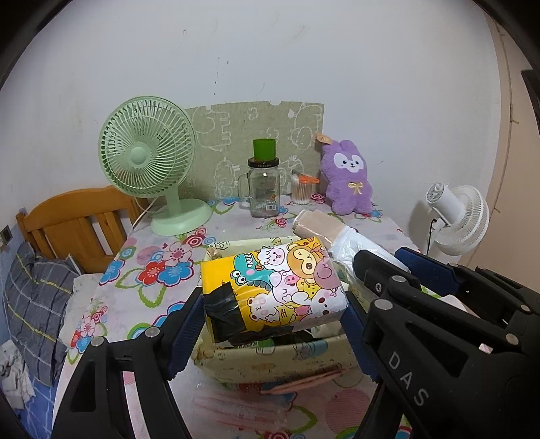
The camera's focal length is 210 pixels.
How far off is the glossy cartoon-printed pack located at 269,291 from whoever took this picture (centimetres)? It's roughly 10.4 centimetres from the lens.
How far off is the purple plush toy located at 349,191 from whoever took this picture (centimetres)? It's roughly 49.6 centimetres from the lens.
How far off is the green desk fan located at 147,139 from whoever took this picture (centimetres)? It's roughly 29.4 centimetres from the lens.
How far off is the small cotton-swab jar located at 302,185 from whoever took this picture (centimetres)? It's roughly 53.6 centimetres from the lens.
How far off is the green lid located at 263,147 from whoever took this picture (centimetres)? It's roughly 42.8 centimetres from the lens.
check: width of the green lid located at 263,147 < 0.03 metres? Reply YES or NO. NO
